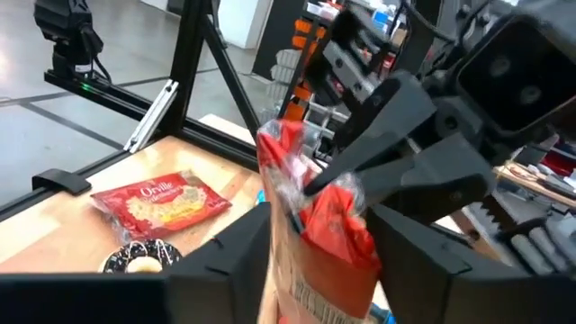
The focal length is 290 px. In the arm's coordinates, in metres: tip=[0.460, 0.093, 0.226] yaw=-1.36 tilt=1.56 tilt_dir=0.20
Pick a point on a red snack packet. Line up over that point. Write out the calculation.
Red snack packet: at (327, 262)
Going straight down, the gripper lands at: (317, 212)
Gap right in the image ~ 0.004 m
Gap up in the image ~ -0.017 m
Image right, in the arm's axes = (cos(yaw), sin(yaw)) = (cos(-1.36), sin(-1.36)) = (0.209, -0.978)
Image up, in the arm's axes = (-sin(yaw), cos(yaw)) = (0.978, 0.209)
Move = gap right * image right + gap up * image up = 0.004 * (0.209, -0.978) + (-0.017) * (0.978, 0.209) = (-0.016, -0.007) m
New position = tip + move = (0.460, 0.093) + (-0.016, -0.007) = (0.444, 0.086) m
Length of the move = sqrt((-0.016)**2 + (-0.007)**2) = 0.017 m
Lined up before moving (within 0.02 m)? 0.017 < 0.02, so yes
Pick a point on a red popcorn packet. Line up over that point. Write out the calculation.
Red popcorn packet: at (153, 207)
Going straight down, the gripper lands at: (317, 212)
Gap right in the image ~ -0.128 m
Gap up in the image ~ 0.229 m
Image right, in the arm's axes = (cos(yaw), sin(yaw)) = (cos(-1.36), sin(-1.36)) = (0.209, -0.978)
Image up, in the arm's axes = (-sin(yaw), cos(yaw)) = (0.978, 0.209)
Move = gap right * image right + gap up * image up = -0.128 * (0.209, -0.978) + 0.229 * (0.978, 0.209) = (0.197, 0.173) m
New position = tip + move = (0.460, 0.093) + (0.197, 0.173) = (0.657, 0.266) m
Length of the move = sqrt(0.197**2 + 0.173**2) = 0.262 m
Lined up before moving (within 0.02 m)? 0.262 >= 0.02, so no
